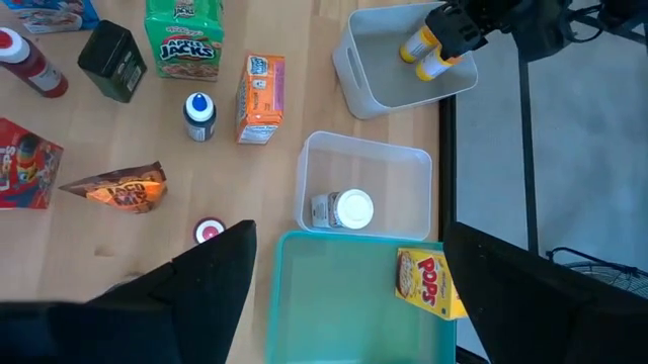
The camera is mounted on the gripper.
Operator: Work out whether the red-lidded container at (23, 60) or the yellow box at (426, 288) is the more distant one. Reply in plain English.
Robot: Between the red-lidded container at (23, 60) and the yellow box at (426, 288), the object deeper in the scene is the yellow box.
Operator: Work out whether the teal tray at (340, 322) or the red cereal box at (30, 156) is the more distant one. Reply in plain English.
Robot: Between the teal tray at (340, 322) and the red cereal box at (30, 156), the object deeper in the scene is the teal tray.
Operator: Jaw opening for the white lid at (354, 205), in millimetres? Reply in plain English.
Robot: To grasp the white lid at (354, 205), the gripper must open about 45 millimetres.
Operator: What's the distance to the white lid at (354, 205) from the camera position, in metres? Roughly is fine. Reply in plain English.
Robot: In camera coordinates, the white lid at (354, 205) has a depth of 0.37 metres.
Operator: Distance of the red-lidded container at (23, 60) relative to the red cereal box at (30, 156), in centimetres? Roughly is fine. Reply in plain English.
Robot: The real-world distance between the red cereal box at (30, 156) and the red-lidded container at (23, 60) is approximately 9 centimetres.
